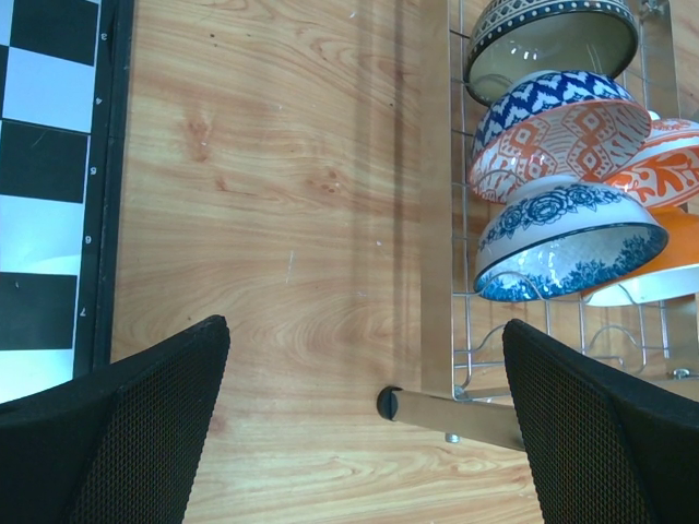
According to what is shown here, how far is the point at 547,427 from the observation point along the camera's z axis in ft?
0.357

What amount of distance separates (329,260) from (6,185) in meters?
0.179

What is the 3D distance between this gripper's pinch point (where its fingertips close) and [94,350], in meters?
0.152

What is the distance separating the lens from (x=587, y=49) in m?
0.312

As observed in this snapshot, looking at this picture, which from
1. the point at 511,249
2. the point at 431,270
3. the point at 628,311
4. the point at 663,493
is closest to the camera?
the point at 663,493

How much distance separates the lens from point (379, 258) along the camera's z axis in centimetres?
34.0

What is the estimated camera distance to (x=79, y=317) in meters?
0.229

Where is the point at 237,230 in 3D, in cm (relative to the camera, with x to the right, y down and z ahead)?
(-6.9, -1.9, 29.2)

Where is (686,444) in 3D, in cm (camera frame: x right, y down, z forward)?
(4.6, 2.5, 6.1)

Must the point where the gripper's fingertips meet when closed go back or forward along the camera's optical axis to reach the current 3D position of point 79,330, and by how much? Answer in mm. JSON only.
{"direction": "forward", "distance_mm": 79}

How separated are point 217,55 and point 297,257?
137mm

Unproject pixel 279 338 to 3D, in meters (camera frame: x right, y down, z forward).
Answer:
(-0.044, 0.048, 0.296)

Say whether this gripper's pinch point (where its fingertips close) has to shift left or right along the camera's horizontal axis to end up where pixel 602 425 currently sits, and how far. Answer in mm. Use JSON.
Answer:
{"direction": "right", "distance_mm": 42}

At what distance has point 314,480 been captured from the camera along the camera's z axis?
29.5 centimetres

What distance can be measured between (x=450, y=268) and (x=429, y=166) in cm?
7.8

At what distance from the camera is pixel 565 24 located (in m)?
0.292

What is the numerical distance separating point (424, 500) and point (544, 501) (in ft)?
0.813

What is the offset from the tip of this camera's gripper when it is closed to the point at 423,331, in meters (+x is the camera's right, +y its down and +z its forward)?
(0.041, 0.022, 0.138)

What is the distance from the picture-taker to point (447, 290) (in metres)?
0.272

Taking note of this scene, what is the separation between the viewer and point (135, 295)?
26.1 cm

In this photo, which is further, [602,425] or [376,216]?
[376,216]

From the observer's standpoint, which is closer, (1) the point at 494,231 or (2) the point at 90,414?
(2) the point at 90,414

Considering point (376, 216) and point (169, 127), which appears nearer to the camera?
point (169, 127)

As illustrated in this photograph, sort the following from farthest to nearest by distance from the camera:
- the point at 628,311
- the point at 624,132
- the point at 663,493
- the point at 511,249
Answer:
the point at 628,311
the point at 624,132
the point at 511,249
the point at 663,493

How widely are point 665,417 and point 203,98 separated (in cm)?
29.0

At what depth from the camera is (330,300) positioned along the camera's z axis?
0.317 metres
